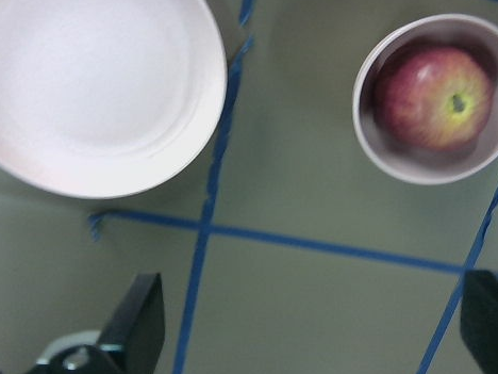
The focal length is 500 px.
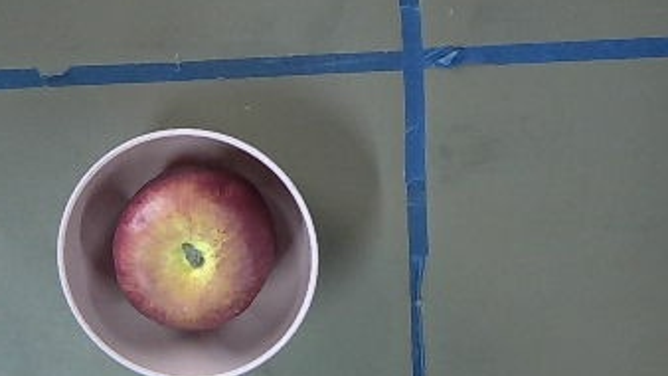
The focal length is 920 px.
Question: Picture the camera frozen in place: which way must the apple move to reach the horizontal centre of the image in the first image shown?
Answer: left

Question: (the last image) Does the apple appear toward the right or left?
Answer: left

